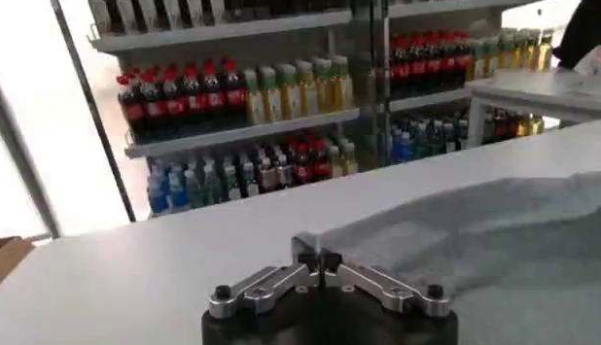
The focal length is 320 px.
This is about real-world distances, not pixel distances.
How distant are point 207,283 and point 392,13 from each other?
1.232 metres

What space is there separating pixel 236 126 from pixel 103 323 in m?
0.961

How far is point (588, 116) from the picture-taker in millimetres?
842

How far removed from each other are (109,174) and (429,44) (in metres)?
1.721

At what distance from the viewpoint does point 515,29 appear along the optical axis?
59.63 inches

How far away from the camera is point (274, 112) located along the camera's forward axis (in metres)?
1.230

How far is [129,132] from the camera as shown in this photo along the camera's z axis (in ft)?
3.885

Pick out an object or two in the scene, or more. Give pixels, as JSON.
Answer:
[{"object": "shirt", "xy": [493, 239]}]

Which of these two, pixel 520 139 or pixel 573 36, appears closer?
pixel 520 139

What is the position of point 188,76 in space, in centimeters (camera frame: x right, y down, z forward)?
(-39.8, -34.1, 114.0)

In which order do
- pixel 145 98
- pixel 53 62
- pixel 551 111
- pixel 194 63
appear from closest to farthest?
1. pixel 551 111
2. pixel 145 98
3. pixel 194 63
4. pixel 53 62

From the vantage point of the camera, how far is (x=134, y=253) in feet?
1.285

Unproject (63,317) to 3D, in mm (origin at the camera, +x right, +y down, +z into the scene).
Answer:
(-228, 139, 303)

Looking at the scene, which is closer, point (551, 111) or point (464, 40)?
point (551, 111)

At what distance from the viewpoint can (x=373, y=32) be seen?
43.76 inches

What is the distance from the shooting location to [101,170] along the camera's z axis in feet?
5.679

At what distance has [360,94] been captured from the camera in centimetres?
127.5

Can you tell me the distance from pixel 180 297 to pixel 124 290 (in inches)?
2.71
